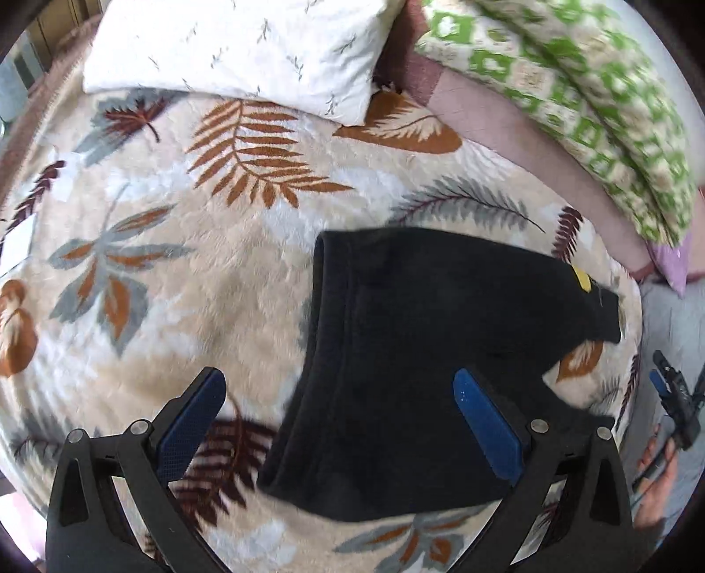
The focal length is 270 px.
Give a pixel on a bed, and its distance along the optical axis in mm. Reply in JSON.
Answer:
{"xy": [176, 273], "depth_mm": 183}

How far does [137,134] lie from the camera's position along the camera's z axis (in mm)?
199

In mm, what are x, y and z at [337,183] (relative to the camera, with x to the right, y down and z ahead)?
(-2, -96, 234)

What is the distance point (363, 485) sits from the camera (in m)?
0.16

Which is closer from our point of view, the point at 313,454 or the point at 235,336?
the point at 313,454

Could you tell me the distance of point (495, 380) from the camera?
8.07 inches

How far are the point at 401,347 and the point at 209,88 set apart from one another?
12.02 inches

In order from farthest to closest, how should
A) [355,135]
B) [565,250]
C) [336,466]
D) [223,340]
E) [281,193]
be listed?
[565,250] > [355,135] > [281,193] > [223,340] > [336,466]

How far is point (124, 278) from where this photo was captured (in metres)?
0.17

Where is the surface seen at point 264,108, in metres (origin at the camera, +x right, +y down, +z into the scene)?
(-0.079, -0.189, 0.230)

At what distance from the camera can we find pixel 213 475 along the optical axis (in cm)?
15.2

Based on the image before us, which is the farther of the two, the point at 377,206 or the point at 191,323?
the point at 377,206

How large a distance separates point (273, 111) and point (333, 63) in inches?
3.21

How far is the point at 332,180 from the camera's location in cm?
23.4

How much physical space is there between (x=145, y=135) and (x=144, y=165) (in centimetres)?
4.9

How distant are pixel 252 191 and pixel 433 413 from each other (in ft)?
0.78

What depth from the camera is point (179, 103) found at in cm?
21.2

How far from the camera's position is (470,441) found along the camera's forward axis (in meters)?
0.18
